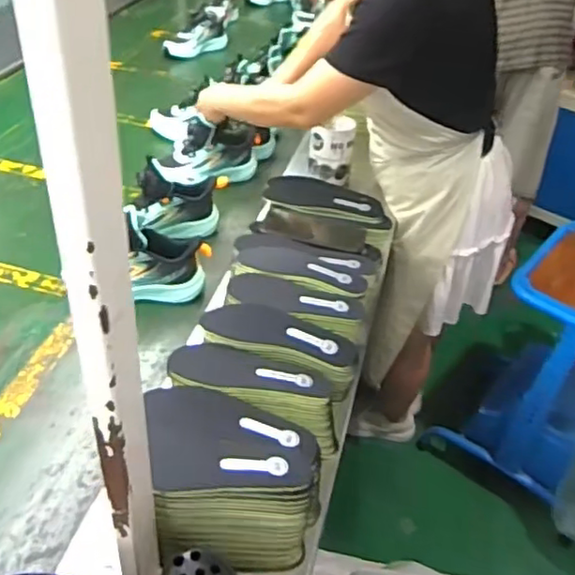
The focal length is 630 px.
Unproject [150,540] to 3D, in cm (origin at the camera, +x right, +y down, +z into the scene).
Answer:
(-12.1, 22.3, 54.7)

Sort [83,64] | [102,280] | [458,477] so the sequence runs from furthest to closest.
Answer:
1. [458,477]
2. [102,280]
3. [83,64]

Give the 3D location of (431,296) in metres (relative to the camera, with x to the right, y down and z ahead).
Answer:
(0.269, 0.018, 1.203)

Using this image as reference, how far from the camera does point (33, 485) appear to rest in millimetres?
691

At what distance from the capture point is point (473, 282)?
123.5 centimetres

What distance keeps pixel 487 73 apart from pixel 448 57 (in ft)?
0.309

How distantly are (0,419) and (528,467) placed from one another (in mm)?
1153

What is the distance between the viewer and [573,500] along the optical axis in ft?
4.503

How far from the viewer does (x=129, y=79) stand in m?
1.643

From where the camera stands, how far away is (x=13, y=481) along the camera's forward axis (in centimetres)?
69.2

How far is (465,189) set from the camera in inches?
44.19

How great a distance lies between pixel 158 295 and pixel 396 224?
48.1 centimetres

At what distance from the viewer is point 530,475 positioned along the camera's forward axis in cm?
144.6

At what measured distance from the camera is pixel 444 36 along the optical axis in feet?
3.243

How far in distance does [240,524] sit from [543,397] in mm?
987

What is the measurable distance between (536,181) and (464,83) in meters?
0.973

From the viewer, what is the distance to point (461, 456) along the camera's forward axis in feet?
5.207

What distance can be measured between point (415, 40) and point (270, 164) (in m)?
0.445

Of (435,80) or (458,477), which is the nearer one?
(435,80)

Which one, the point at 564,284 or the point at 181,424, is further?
the point at 564,284

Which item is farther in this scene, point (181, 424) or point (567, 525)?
point (567, 525)

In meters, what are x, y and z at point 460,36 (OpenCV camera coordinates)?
(0.268, -0.392, 1.005)

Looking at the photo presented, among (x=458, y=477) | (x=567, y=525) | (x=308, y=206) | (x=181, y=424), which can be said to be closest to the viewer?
(x=181, y=424)
